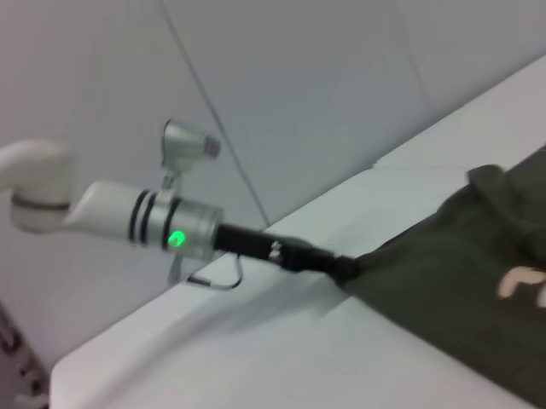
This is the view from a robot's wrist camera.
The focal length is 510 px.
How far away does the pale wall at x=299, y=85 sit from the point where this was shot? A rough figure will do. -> approximately 89 cm
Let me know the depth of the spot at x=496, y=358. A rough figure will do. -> approximately 35 cm
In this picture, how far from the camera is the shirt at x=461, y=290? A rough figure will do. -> approximately 44 cm
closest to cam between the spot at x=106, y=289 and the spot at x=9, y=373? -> the spot at x=106, y=289
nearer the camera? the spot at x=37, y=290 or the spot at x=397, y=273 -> the spot at x=397, y=273
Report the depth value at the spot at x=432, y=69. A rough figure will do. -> approximately 100 cm
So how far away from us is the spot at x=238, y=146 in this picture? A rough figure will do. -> approximately 86 cm
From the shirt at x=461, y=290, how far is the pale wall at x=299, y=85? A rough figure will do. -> approximately 54 cm
